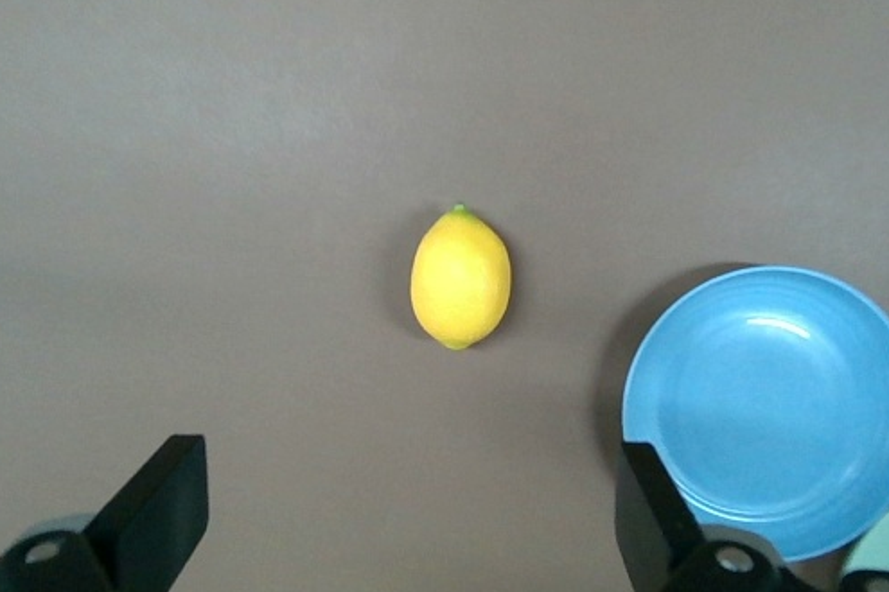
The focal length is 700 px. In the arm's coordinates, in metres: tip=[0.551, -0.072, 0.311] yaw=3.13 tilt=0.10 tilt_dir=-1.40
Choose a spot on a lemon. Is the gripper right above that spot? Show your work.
Lemon: at (460, 271)
Going straight down, the gripper lands at: (449, 317)
Error right in the image ≈ 0.008 m
Error up in the image ≈ 0.028 m
Image right, in the arm's axes = (cos(yaw), sin(yaw)) = (cos(3.13), sin(3.13)) = (-1.000, 0.012)
Image up, in the arm's axes = (-sin(yaw), cos(yaw)) = (-0.012, -1.000)
Move = error right × image right + error up × image up = 0.008 × (-1.000, 0.012) + 0.028 × (-0.012, -1.000) = (-0.008, -0.028) m
Goal = tip + move = (0.551, -0.072) + (-0.008, -0.028) = (0.543, -0.100) m
Distance to move = √((-0.008)² + (-0.028)²) = 0.029 m
Lined up (within 0.02 m)? 0.029 ≥ 0.02, so no
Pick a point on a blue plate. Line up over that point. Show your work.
Blue plate: at (776, 384)
Going straight down, the gripper lands at: (449, 317)
Error right in the image ≈ 0.221 m
Error up in the image ≈ -0.057 m
Image right, in the arm's axes = (cos(yaw), sin(yaw)) = (cos(3.13), sin(3.13)) = (-1.000, 0.012)
Image up, in the arm's axes = (-sin(yaw), cos(yaw)) = (-0.012, -1.000)
Move = error right × image right + error up × image up = 0.221 × (-1.000, 0.012) + (-0.057) × (-0.012, -1.000) = (-0.220, 0.060) m
Goal = tip + move = (0.551, -0.072) + (-0.220, 0.060) = (0.331, -0.012) m
Distance to move = √((-0.220)² + 0.060²) = 0.228 m
Lined up before moving (within 0.02 m)? 0.228 ≥ 0.02, so no
